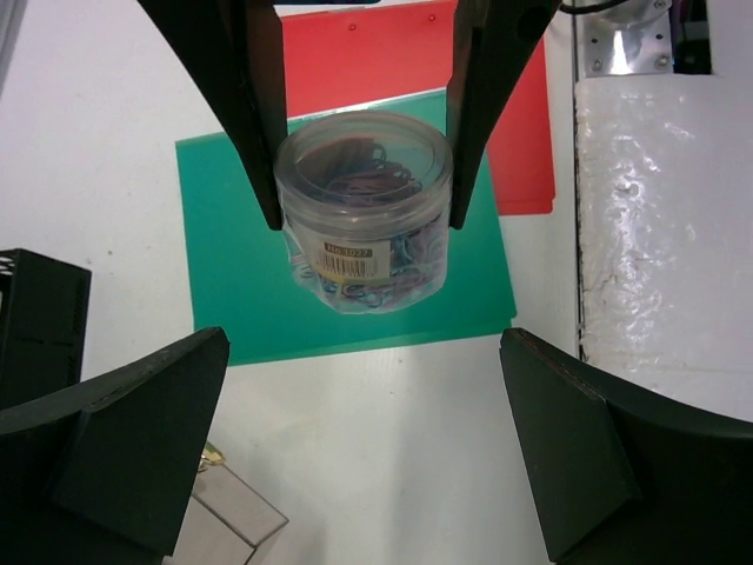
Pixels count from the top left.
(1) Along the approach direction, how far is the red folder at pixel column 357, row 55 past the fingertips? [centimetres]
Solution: 42.0 centimetres.
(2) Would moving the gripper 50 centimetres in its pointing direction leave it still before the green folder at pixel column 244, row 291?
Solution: No.
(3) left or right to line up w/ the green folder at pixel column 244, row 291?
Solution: Left.
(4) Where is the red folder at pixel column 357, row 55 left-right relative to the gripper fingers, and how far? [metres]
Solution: Left 0.018 metres.
